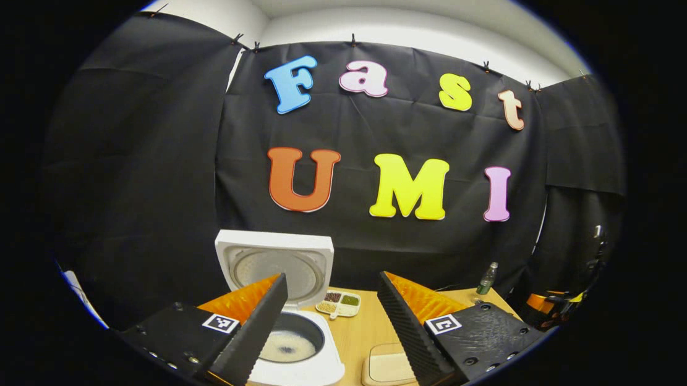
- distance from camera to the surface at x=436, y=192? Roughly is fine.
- Roughly 30 in
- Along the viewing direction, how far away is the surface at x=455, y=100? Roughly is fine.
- Roughly 27 in
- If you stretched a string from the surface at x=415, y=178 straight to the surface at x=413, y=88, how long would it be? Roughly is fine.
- Roughly 18 in
